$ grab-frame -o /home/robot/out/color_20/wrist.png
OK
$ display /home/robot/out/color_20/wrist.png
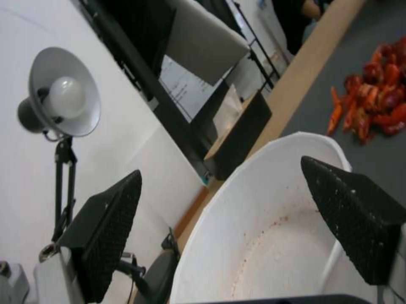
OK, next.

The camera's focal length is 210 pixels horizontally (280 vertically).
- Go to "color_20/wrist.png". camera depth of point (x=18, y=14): 61.5 cm.
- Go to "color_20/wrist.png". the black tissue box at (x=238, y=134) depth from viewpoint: 60.9 cm.
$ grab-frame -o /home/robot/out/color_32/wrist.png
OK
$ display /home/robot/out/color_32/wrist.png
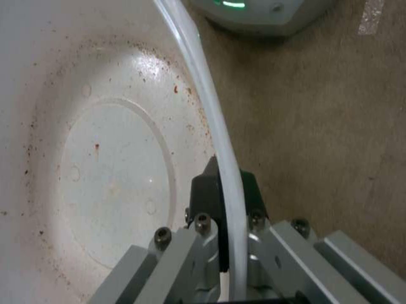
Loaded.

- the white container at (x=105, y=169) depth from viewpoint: 17.4 cm.
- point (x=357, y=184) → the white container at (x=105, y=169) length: 69.6 cm.
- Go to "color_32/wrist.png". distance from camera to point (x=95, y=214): 17.6 cm.
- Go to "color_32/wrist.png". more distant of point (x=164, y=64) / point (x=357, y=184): Point (x=357, y=184).
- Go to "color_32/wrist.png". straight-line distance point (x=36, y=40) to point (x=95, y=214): 11.1 cm.
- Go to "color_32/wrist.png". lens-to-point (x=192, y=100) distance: 15.9 cm.
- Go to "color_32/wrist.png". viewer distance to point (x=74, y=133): 17.8 cm.
